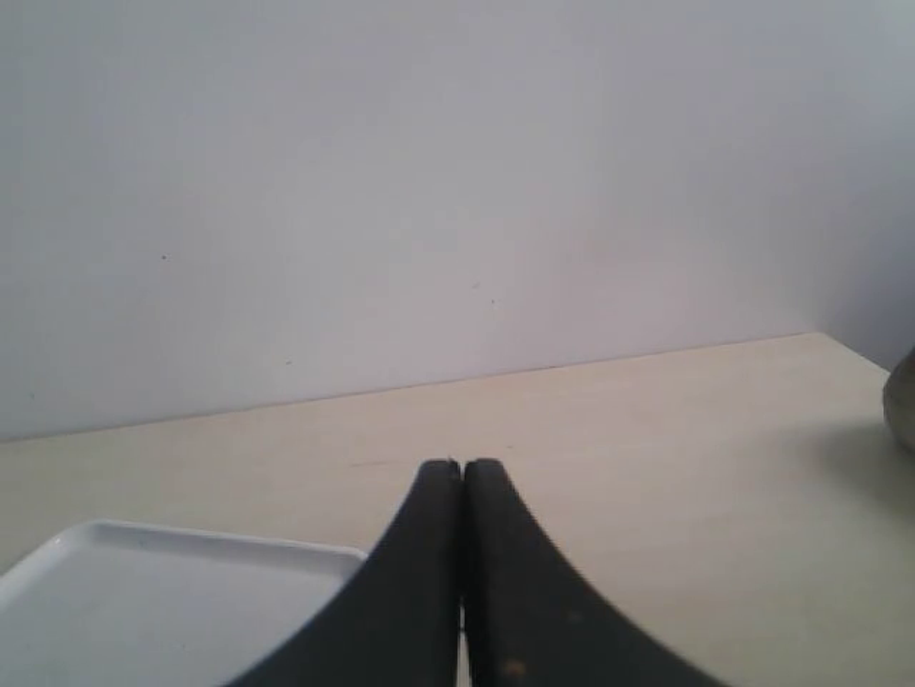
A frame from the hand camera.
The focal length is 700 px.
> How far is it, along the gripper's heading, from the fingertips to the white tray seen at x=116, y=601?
approx. 25.9 centimeters
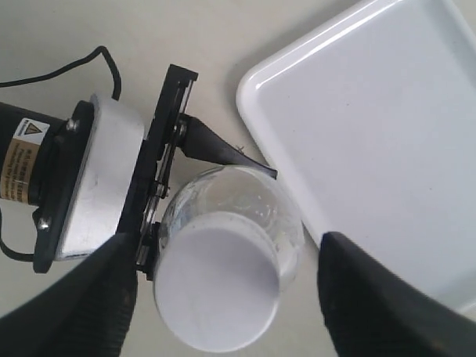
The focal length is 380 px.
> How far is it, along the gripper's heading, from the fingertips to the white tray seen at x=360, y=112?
approx. 22.3 centimeters
